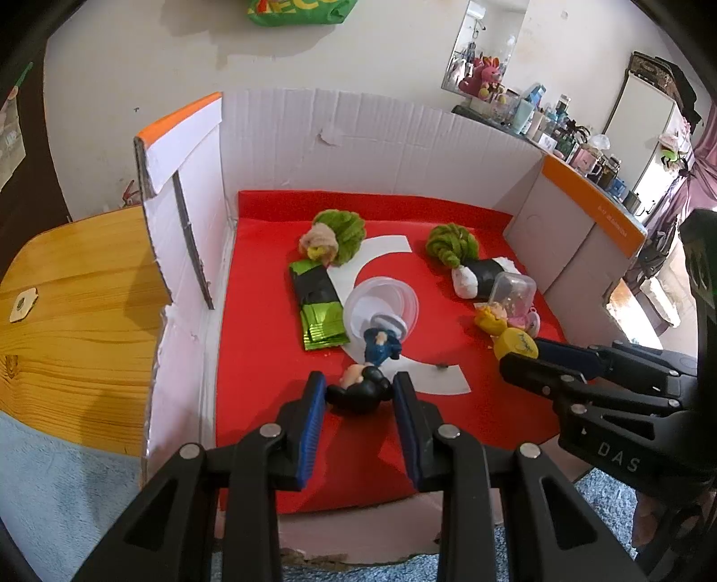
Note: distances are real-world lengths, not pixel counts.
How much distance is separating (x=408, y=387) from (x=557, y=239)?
8.12 inches

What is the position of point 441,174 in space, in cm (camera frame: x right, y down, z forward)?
(6.9, -11.3, 20.2)

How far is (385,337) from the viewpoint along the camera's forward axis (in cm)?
13.6

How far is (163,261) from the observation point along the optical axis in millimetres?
88

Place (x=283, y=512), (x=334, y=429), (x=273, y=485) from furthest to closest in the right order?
(x=334, y=429)
(x=283, y=512)
(x=273, y=485)

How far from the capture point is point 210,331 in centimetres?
14.4

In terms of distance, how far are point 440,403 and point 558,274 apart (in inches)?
6.62

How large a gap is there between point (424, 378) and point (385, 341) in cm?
3.5

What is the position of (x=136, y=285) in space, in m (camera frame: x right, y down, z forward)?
(-0.166, -0.018, 0.156)

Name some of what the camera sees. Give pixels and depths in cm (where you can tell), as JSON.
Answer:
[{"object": "green foil packet", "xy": [319, 321], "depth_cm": 14.8}, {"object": "cardboard box", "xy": [359, 139], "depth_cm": 17.0}, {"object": "clear round dome", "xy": [381, 305]}]

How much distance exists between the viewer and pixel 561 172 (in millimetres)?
173

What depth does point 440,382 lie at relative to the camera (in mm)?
147

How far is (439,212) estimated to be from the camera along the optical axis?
0.760 ft

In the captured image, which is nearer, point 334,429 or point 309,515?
point 309,515

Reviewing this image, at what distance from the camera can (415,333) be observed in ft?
0.546

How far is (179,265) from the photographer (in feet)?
0.348

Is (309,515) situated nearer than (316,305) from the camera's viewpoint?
Yes

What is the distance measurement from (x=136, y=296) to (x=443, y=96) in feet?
4.139
